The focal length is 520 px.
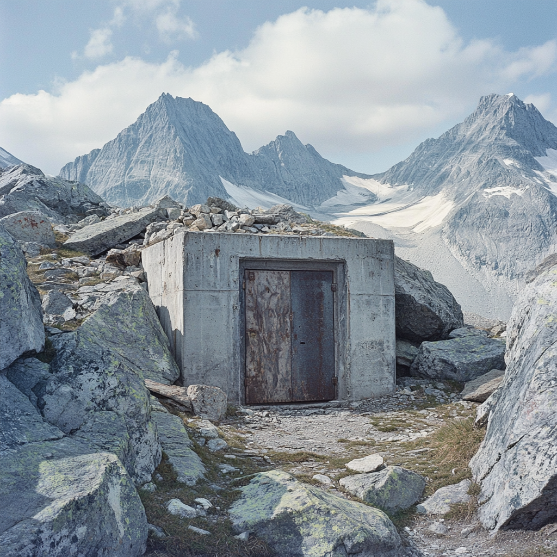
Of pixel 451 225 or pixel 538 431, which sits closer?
pixel 538 431

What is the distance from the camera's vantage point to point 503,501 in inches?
150

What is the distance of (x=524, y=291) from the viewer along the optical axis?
199 inches

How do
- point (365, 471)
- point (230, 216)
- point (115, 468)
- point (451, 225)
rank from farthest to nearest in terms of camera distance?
point (451, 225), point (230, 216), point (365, 471), point (115, 468)

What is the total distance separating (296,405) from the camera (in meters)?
8.48

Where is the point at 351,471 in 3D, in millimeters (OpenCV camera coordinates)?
(702, 1857, 5012)

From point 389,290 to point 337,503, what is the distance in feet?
19.3

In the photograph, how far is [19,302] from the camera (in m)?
4.22

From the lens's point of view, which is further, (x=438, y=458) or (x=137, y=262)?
(x=137, y=262)

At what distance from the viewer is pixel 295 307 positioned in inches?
349

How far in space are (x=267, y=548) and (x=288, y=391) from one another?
17.2 feet

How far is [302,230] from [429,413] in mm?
3890

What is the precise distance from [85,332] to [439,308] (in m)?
6.85

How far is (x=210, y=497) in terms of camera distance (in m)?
4.12

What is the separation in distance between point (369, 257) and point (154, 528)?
6573 mm

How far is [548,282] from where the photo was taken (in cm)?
471

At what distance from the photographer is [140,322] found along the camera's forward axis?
821 cm

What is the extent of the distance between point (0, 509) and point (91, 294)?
6.93 m

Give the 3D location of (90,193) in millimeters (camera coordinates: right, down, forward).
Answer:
(-6584, -2974, 18234)

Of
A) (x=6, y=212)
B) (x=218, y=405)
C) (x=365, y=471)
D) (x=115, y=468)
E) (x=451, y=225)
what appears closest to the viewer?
(x=115, y=468)

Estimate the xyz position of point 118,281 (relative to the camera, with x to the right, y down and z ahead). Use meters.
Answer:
(-3.03, 0.06, 9.90)

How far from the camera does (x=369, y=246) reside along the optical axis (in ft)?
30.2

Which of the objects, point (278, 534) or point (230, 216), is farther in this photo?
point (230, 216)
